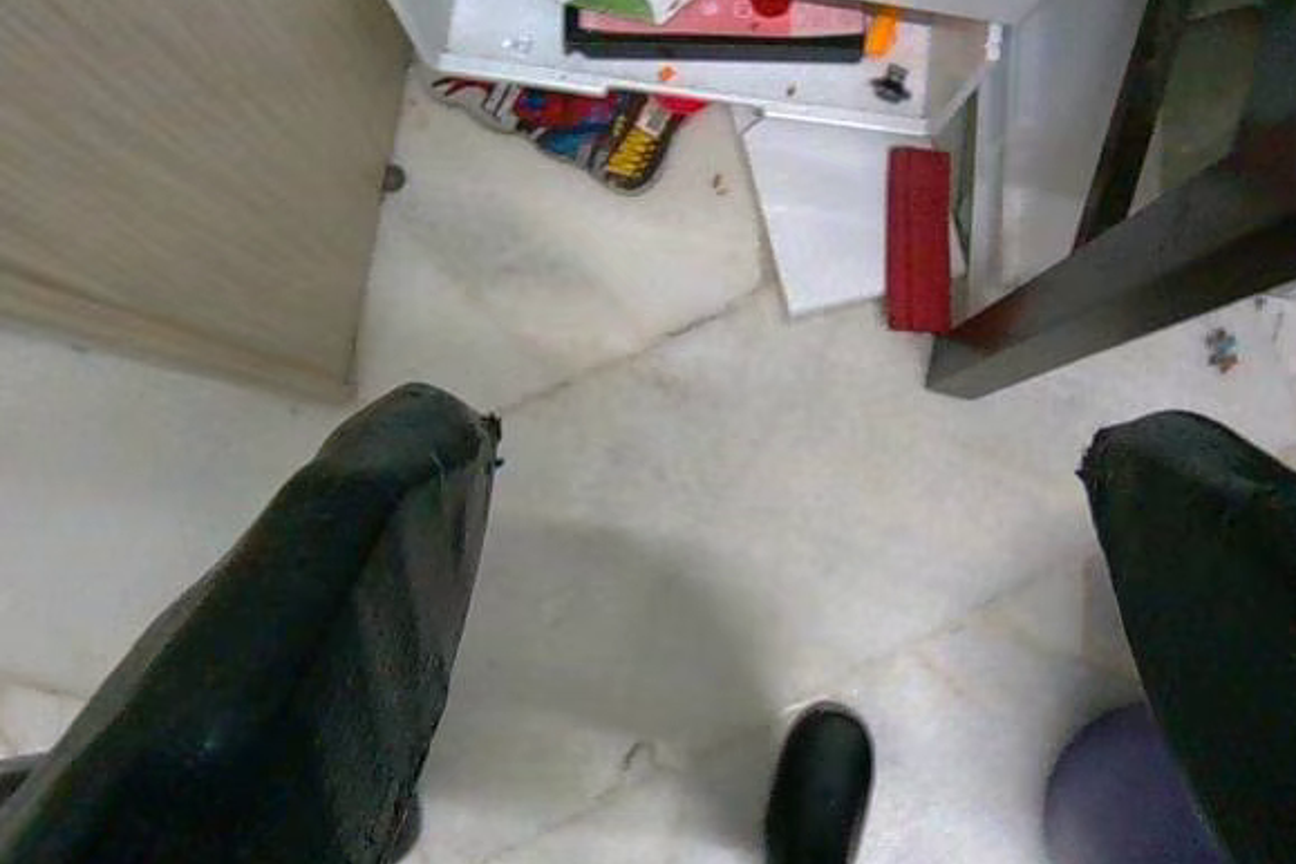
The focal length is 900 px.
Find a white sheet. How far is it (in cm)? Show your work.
Location: (820, 224)
Endpoints: (816, 310), (837, 126)
Span in the image = sqrt((837 - 816)**2 + (310 - 126)**2) = 185 px
Real span ~ 14.0 cm
Depth = focal length * real span / span in the image = 900 * 14.0 / 185 = 68.1 cm
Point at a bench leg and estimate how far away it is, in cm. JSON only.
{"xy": [1167, 224], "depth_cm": 38.7}
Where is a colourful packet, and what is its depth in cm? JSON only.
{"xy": [589, 121], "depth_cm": 67.4}
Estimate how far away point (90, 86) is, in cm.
33.3
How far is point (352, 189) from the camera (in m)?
0.606
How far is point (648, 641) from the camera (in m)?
0.656
